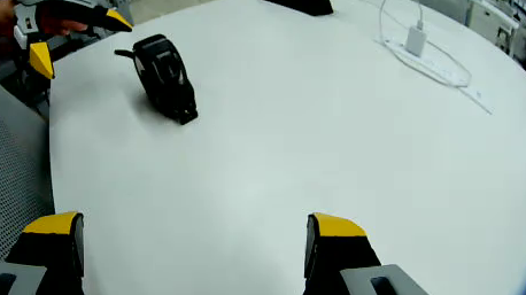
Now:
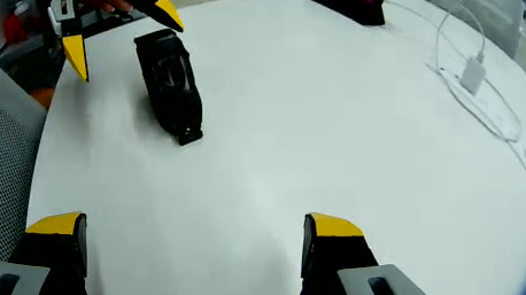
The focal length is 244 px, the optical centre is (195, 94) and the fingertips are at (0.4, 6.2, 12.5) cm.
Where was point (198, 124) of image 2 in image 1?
[194, 107]
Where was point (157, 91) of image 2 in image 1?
[158, 83]
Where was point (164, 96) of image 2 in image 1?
[164, 87]
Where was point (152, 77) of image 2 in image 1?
[152, 71]
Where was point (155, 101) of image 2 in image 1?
[154, 94]
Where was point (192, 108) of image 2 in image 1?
[187, 94]
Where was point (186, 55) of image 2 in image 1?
[177, 53]
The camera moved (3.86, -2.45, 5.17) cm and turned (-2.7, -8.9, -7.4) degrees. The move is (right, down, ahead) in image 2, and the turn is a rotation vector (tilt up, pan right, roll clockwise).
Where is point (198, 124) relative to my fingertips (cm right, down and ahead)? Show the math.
Same point in image 1: (194, 107)
Lens distortion: small
Corrected for the turn = (194, 107) rotated by (2.7, 8.9, 7.4) degrees = (231, 98)
Disparity in x = 231 - 198 = 33 px
Pixels from centre = 231 - 195 = 36 px
Depth = (focal length × move right - pixels from centre × move ahead) / disparity = (244 × 3.86 - 36 × 5.17) / 33 = (941.84 - 186.12) / 33 = 755.72 / 33 = 22.9 cm
Right of the camera = (x - centre x) × depth / focal length = (198 - 195) × 22.9 / 244 = 0.3 cm
Down from the camera = (y - centre y) × depth / focal length = (124 - 94) × 22.9 / 244 = 2.8 cm
Offset = (right, down, depth) - fingertips = (0.3, 2.8, 22.9) - (0.4, 6.2, 12.5) = (-0.1, -3.4, 10.4) cm
Between the fingers? no
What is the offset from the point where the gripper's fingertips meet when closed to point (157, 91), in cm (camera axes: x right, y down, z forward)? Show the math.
Same point in image 1: (158, 83)
Lens distortion: small
Corrected for the turn = (158, 83) rotated by (2.7, 8.9, 7.4) degrees = (198, 69)
Disparity in x = 198 - 157 = 41 px
Pixels from centre = 198 - 195 = 3 px
Depth = (focal length × move right - pixels from centre × move ahead) / disparity = (244 × 3.86 - 3 × 5.17) / 41 = (941.84 - 15.51) / 41 = 926.33 / 41 = 22.6 cm
Right of the camera = (x - centre x) × depth / focal length = (157 - 195) × 22.6 / 244 = -3.5 cm
Down from the camera = (y - centre y) × depth / focal length = (91 - 94) × 22.6 / 244 = -0.3 cm
Offset = (right, down, depth) - fingertips = (-3.5, -0.3, 22.6) - (0.4, 6.2, 12.5) = (-3.9, -6.5, 10.1) cm
Between the fingers? no
